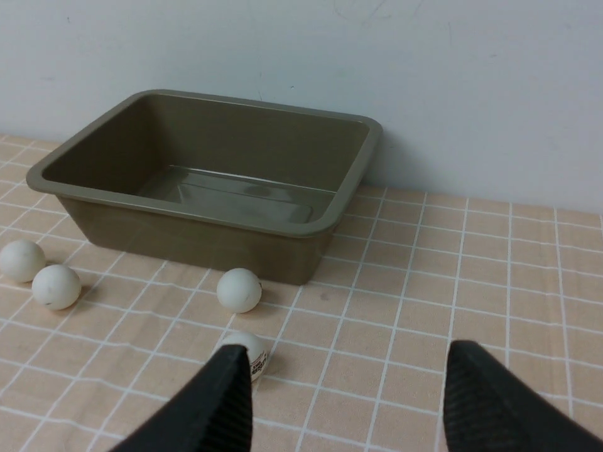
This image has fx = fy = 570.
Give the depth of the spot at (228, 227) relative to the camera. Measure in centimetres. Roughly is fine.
51 cm
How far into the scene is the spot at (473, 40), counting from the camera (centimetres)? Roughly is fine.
57 cm
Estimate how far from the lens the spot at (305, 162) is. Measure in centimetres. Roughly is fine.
68 cm
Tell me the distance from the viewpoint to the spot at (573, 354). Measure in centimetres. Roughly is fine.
47 cm
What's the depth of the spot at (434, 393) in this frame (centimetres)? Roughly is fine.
45 cm
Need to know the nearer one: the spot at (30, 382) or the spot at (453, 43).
the spot at (30, 382)
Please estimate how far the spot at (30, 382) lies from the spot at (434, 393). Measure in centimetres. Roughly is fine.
33 cm
